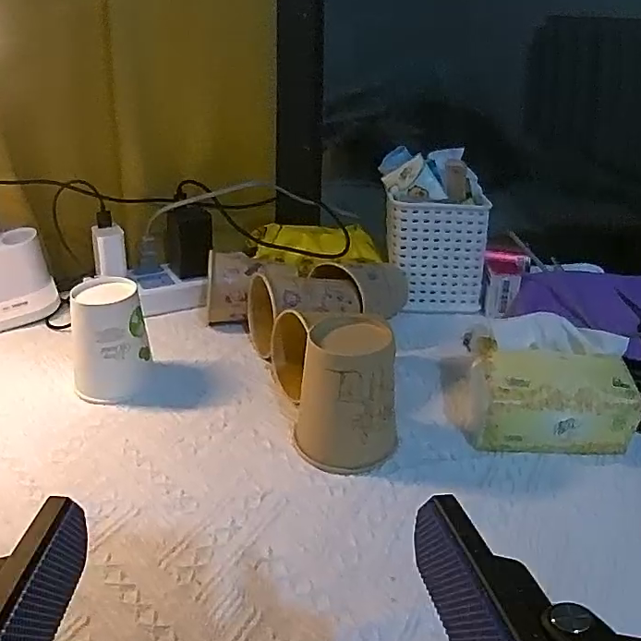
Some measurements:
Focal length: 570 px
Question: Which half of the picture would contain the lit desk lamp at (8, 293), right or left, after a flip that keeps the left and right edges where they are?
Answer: Left

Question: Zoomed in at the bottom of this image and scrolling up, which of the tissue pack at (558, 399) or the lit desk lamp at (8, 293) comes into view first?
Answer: The tissue pack

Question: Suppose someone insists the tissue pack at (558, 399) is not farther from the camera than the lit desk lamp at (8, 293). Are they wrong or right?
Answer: Right

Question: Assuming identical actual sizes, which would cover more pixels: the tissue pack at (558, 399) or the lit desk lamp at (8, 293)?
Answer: The tissue pack

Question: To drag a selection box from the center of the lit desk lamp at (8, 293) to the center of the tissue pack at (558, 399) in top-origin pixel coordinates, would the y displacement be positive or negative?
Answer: Positive

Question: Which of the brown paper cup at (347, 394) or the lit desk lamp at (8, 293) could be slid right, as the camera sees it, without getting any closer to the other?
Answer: The brown paper cup

